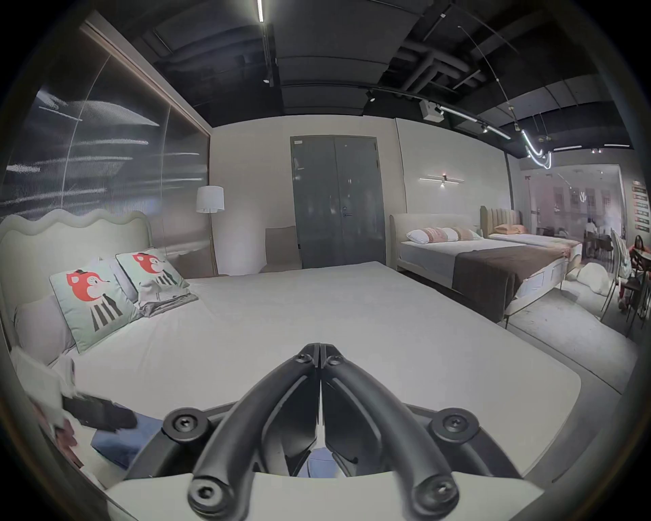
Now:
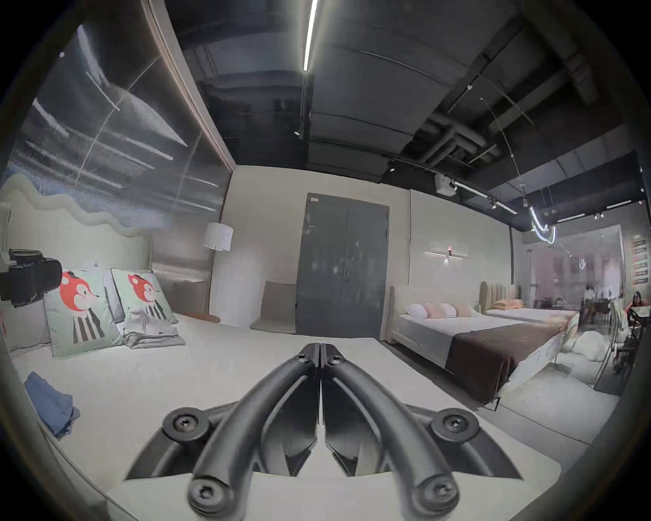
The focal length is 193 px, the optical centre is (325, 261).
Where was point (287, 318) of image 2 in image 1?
[293, 259]
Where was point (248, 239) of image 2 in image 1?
[240, 195]
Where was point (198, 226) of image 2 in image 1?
[188, 197]
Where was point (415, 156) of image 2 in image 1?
[395, 84]
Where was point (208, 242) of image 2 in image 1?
[201, 207]
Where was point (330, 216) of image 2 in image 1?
[317, 155]
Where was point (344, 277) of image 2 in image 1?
[341, 213]
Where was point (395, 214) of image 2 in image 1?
[383, 144]
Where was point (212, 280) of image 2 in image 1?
[213, 242]
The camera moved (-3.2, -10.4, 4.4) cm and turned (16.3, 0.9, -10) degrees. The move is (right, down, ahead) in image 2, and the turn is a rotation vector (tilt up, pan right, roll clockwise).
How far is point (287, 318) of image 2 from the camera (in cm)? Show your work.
Match in image 1: (293, 259)
Lens distortion: small
Corrected for the turn = (293, 259) rotated by (-16.3, -0.9, 10) degrees = (285, 309)
Disparity in y = 309 - 318 = -9 px, too small to triangulate
Depth by eye ≈ 204.0 cm
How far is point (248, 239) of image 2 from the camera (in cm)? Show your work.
Match in image 1: (240, 195)
Lens distortion: too large to triangulate
Depth by eye ≈ 286.0 cm
